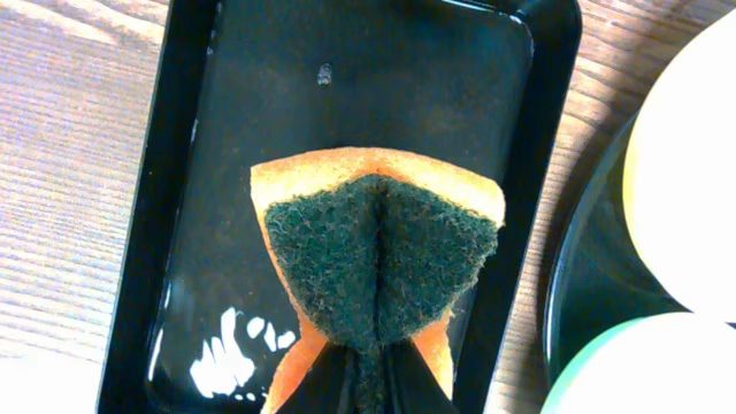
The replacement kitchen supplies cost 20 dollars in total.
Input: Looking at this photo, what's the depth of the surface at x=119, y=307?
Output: ~169 mm.
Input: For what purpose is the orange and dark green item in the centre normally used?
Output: Scrubbing and cleaning dishes
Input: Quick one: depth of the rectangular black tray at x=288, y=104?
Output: ~204 mm.
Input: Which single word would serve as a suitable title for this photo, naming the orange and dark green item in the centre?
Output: Sponge
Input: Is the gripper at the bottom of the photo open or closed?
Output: Closed on an item
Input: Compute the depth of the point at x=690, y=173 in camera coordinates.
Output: ~212 mm.
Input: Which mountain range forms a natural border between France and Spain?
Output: The Pyrenees form a natural border between France and Spain.
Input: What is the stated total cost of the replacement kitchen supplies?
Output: 20 dollars
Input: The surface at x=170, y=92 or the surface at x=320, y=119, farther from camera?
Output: The surface at x=320, y=119.
